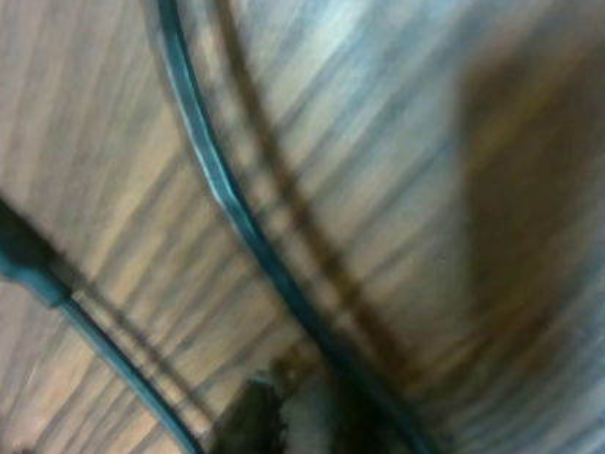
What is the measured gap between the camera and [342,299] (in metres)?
0.090

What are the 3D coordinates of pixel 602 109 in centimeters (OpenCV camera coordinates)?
(4.2, -1.7, 6.5)

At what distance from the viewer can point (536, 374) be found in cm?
8.0

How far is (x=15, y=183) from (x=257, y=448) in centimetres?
8.7

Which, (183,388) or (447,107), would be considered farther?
(183,388)

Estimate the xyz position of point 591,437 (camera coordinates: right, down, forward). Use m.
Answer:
(0.050, 0.036, 0.080)

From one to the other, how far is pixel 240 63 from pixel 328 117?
0.72 inches

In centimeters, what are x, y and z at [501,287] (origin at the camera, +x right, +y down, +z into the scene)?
(3.3, 1.0, 7.8)

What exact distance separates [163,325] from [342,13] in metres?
0.076

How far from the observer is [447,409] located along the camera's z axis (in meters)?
0.089

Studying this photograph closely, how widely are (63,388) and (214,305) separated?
0.060 m

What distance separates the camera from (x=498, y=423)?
86mm

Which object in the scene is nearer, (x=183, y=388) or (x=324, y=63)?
(x=324, y=63)

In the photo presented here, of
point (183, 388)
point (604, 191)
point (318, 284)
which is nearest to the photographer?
point (604, 191)

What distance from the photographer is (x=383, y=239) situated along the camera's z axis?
0.083 meters

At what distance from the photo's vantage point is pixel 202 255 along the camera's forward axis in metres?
0.098

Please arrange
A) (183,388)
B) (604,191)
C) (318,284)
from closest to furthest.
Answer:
(604,191), (318,284), (183,388)

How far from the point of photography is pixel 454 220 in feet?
0.254

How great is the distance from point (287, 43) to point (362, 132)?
19 mm

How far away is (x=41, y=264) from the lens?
0.111 meters

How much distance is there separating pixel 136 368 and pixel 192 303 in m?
0.027

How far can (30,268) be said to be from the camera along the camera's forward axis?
0.109 m

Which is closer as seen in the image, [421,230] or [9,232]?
[421,230]
